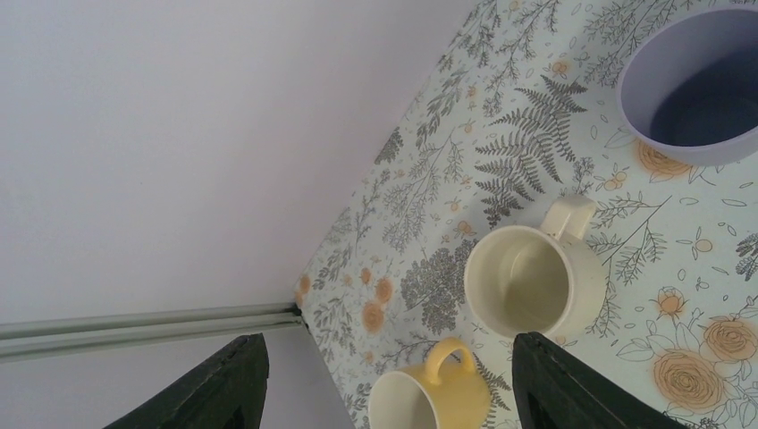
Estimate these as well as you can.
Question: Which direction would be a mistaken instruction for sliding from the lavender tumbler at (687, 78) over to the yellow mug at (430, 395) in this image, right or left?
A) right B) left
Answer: A

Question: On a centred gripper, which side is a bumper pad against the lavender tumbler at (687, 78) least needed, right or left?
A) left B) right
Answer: A

